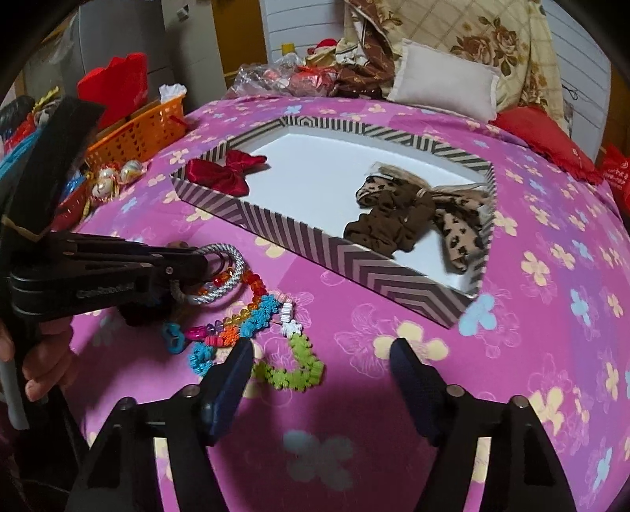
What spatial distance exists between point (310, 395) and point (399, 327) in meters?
0.068

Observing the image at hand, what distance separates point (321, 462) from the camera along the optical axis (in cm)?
10.0

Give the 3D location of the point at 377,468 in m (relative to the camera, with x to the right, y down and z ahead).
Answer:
(0.032, 0.098, 0.095)

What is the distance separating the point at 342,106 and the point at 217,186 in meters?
0.460

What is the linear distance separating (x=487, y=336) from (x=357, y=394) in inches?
3.82

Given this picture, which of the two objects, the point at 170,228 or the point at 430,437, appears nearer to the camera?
the point at 430,437

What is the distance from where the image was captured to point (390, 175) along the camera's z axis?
0.203 meters

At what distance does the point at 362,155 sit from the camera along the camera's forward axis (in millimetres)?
289

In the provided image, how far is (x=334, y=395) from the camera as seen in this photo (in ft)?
0.404

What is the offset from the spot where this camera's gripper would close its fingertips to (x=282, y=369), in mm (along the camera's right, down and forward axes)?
(-21, 15, 5)

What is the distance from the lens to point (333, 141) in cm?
32.4

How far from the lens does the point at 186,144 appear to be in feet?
1.448

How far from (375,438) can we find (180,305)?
0.162m

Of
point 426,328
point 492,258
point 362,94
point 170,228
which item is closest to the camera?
point 426,328

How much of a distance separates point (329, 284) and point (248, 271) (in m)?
0.059

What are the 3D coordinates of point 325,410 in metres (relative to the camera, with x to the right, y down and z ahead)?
(0.005, 0.071, 0.119)

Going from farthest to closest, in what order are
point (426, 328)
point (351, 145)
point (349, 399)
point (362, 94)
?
point (362, 94)
point (351, 145)
point (426, 328)
point (349, 399)

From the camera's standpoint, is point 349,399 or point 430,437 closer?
point 430,437

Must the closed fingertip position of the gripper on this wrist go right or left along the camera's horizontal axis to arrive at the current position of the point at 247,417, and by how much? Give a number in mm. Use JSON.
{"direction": "left", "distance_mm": 40}

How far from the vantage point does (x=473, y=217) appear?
0.466 ft

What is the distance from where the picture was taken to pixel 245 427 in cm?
11.4

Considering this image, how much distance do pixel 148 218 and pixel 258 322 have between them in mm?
238

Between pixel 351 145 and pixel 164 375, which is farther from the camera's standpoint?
pixel 351 145

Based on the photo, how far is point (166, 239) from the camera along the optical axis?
22.1 cm

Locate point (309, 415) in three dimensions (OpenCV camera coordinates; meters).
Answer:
(-0.004, 0.073, 0.117)

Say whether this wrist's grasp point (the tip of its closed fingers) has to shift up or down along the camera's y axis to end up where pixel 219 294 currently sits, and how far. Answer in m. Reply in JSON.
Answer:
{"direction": "up", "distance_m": 0.027}

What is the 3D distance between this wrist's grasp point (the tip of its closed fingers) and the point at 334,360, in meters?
0.015
